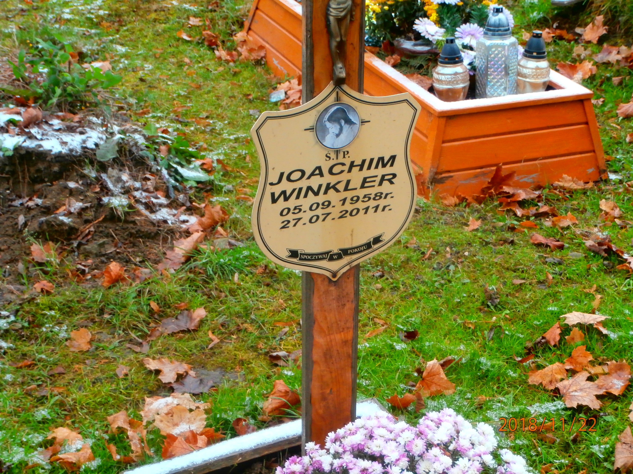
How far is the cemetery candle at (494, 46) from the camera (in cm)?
372.0
